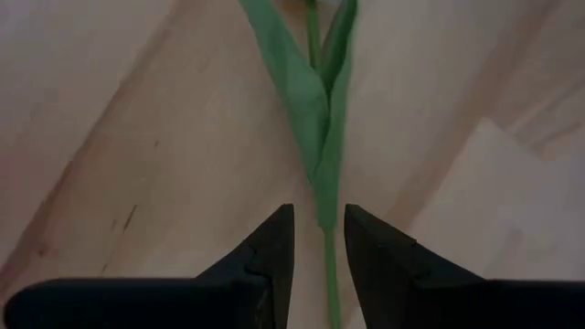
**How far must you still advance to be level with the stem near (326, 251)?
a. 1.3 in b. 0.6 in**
b

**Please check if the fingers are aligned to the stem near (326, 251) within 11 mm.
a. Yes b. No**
b

